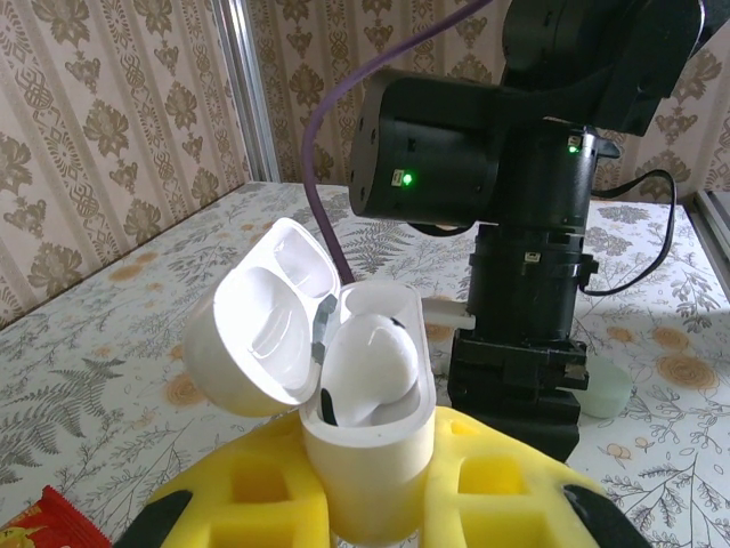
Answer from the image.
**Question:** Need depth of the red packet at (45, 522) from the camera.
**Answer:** Looks like 26.8 cm.

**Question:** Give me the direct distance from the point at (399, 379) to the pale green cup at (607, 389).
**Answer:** I get 29.3 cm.

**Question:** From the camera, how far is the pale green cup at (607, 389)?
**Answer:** 30.5 cm, roughly.

